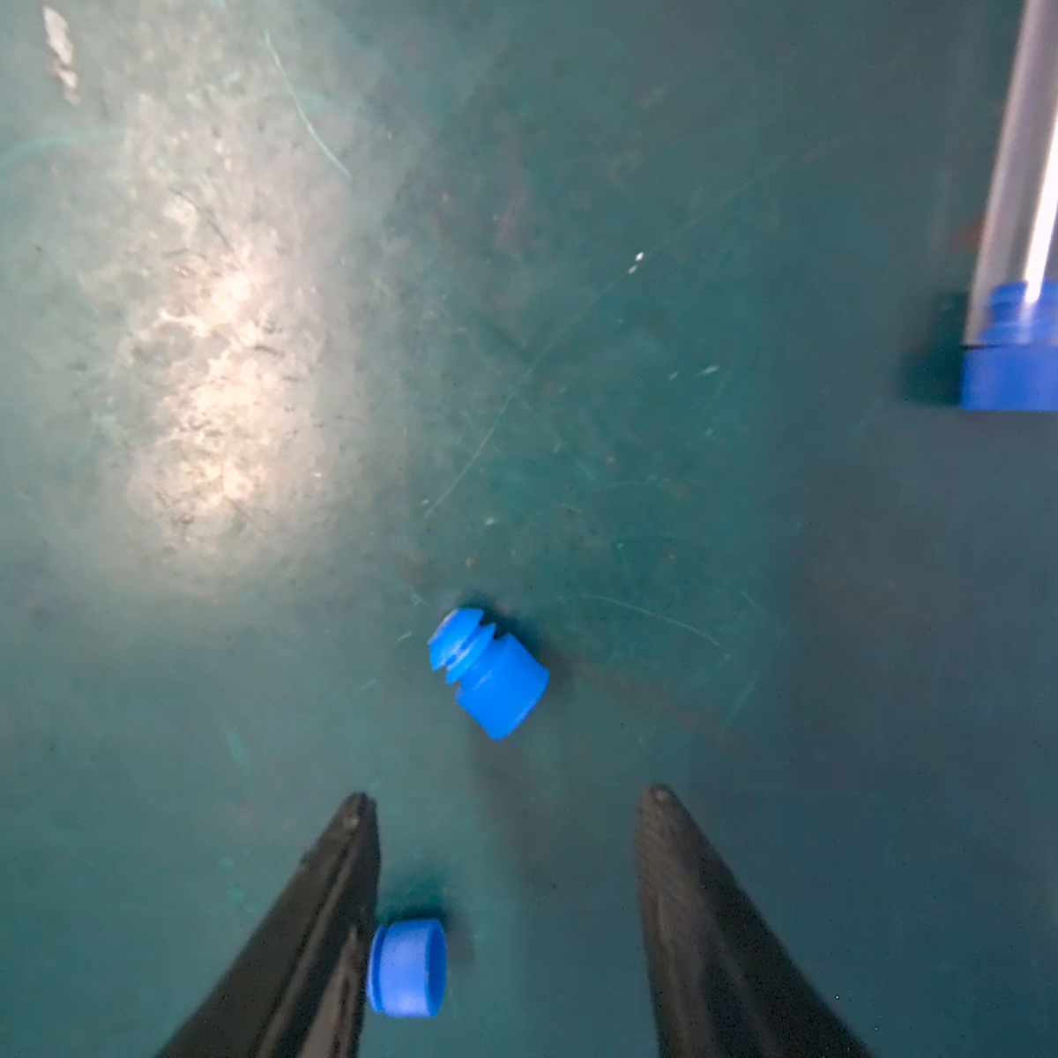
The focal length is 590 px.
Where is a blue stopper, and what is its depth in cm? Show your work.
Position in the image: (496, 674)
Opposite edges: (440, 625), (528, 713)
Apparent span = √((528 - 440)² + (713 - 625)²) = 124 px
Real span ≈ 2.4 cm
Distance from the camera = focal length · real span / apparent span = 590 · 2.4 / 124 = 11.4 cm
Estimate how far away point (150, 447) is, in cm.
11.6
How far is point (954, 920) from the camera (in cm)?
13.9
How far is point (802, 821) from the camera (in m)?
0.133
